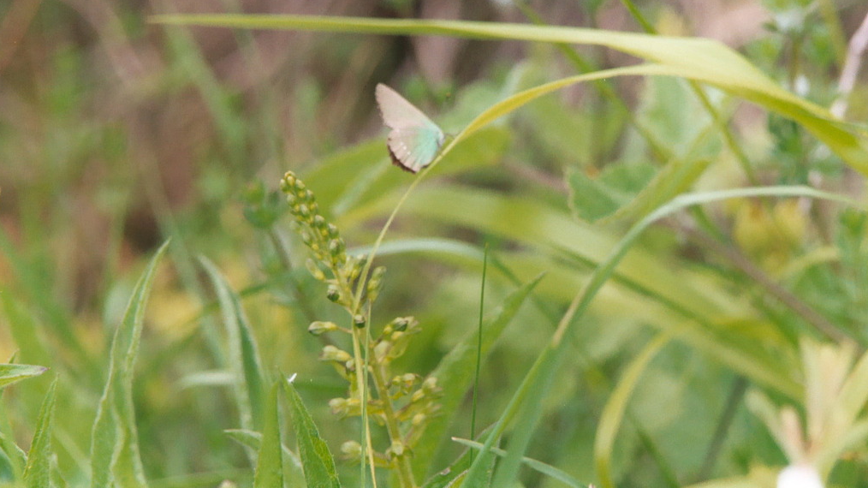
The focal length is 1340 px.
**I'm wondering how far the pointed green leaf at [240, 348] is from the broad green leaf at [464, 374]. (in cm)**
Roughly 4.3 centimeters

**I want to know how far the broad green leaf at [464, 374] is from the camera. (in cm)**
Roughly 23.5 centimeters

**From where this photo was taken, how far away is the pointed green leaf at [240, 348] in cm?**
Roughly 24.8 centimeters

